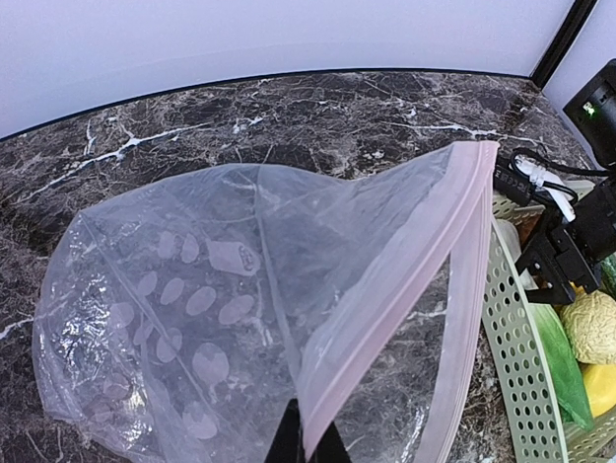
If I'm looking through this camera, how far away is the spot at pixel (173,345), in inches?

Looks like 10.2 in.

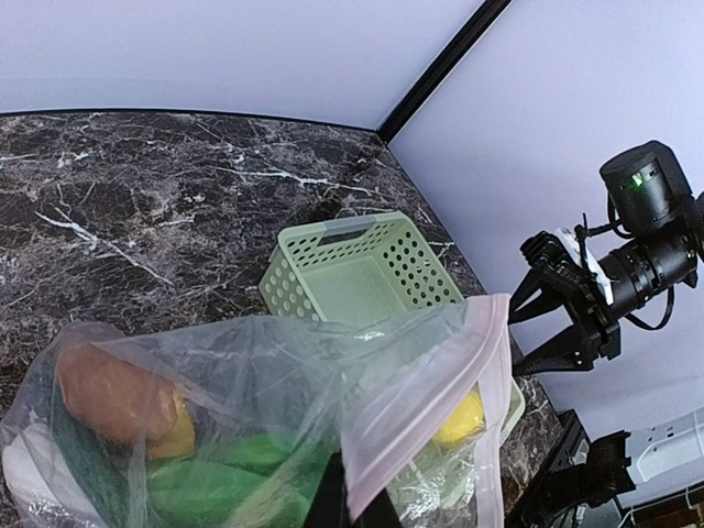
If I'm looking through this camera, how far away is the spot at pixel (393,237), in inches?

Looks like 19.6 in.

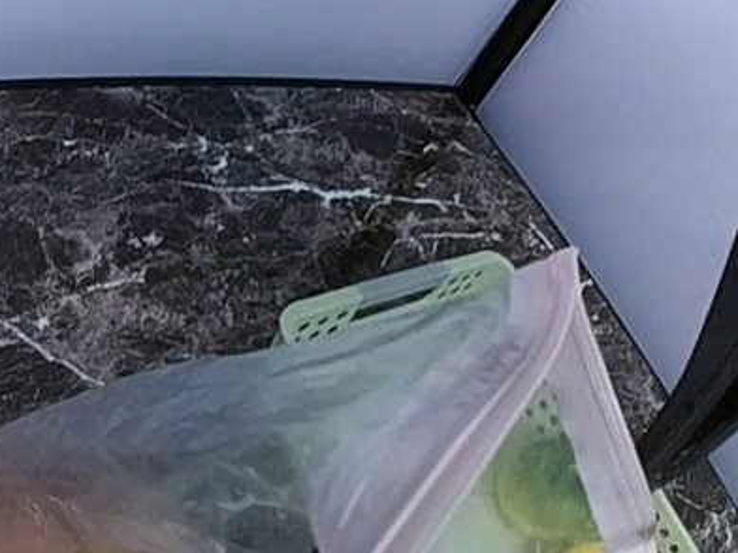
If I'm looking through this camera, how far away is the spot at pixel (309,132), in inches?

Looks like 23.9 in.

